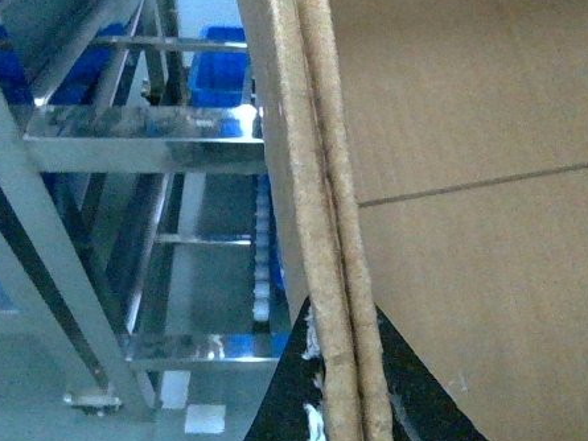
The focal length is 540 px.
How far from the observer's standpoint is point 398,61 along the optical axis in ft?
0.940

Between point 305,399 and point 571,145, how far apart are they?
0.260 meters

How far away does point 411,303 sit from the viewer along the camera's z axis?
0.828ft

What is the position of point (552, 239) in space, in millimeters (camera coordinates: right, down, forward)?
(128, 9, 263)

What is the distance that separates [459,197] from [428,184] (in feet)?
0.054

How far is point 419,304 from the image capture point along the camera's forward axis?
252 millimetres

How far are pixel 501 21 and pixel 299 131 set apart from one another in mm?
270

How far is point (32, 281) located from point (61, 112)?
217mm

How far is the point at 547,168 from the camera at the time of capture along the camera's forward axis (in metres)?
0.273

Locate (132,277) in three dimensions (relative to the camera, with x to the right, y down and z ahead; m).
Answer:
(-0.241, 0.086, 0.798)

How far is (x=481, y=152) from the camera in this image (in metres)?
0.274

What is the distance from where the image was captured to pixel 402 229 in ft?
0.859

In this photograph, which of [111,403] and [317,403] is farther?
[111,403]

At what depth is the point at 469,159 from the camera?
27.3cm

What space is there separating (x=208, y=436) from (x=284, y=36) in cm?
91.9

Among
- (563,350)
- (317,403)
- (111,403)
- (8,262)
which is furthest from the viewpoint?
(111,403)

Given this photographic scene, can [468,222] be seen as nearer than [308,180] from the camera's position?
No

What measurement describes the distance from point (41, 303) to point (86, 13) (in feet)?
1.060

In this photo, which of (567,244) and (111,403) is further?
(111,403)

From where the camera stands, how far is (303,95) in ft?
0.234

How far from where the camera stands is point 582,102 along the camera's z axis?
28.3cm

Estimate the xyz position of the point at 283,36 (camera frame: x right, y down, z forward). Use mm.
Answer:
(-1, -26, 73)

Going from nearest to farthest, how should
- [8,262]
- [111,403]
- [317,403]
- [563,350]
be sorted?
[317,403] < [563,350] < [8,262] < [111,403]
